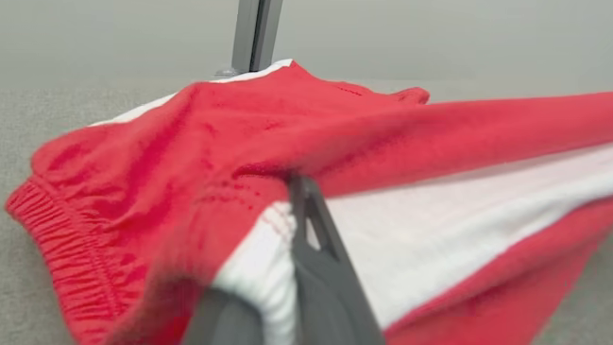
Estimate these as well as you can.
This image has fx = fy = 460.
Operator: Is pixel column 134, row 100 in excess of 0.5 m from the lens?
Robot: nope
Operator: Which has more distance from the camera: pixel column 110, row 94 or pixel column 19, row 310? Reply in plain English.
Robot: Out of pixel column 19, row 310 and pixel column 110, row 94, the one further from the camera is pixel column 110, row 94.
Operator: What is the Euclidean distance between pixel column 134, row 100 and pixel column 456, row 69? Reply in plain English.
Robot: The distance from pixel column 134, row 100 to pixel column 456, row 69 is 0.671 m.
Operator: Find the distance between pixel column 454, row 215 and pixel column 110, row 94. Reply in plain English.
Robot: Between pixel column 454, row 215 and pixel column 110, row 94, the distance is 0.250 m.
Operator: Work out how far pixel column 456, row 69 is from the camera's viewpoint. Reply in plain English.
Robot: The camera is separated from pixel column 456, row 69 by 0.836 m.
